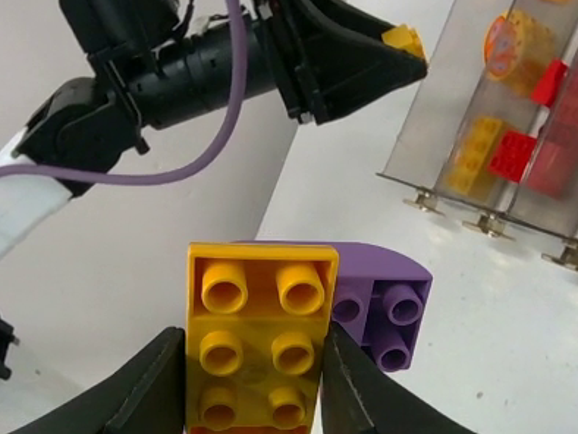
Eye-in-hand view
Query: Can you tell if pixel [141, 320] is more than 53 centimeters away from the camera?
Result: Yes
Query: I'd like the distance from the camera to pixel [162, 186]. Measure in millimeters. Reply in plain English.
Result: The distance from the camera to pixel [162, 186] is 903 millimeters.
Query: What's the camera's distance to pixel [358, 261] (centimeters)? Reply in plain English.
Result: Along the camera's viewing axis, pixel [358, 261] is 15.5 centimeters out.
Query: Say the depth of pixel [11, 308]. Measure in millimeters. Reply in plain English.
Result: The depth of pixel [11, 308] is 852 millimeters.
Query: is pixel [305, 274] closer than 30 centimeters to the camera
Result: Yes
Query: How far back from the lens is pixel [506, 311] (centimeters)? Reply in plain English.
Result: The z-distance from the camera to pixel [506, 311] is 41.2 centimeters.
